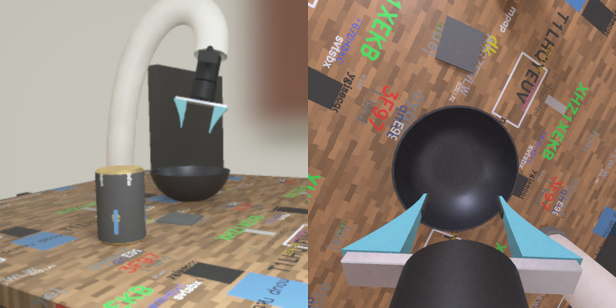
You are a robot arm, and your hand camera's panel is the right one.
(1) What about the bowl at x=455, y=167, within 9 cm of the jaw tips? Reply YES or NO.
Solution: NO.
